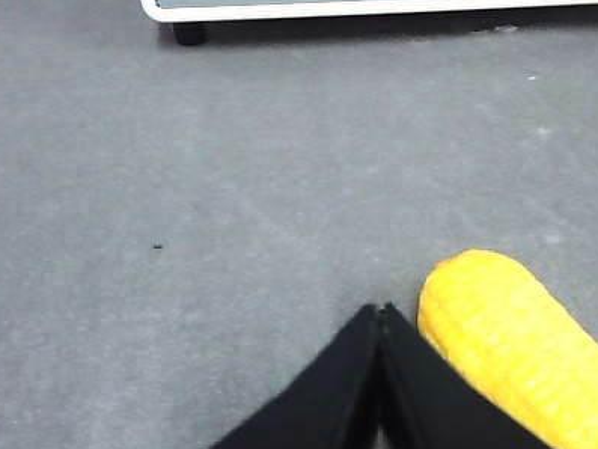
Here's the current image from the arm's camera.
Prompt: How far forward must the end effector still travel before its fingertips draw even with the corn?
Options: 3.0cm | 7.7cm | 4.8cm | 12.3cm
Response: 7.7cm

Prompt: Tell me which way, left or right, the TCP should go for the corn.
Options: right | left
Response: right

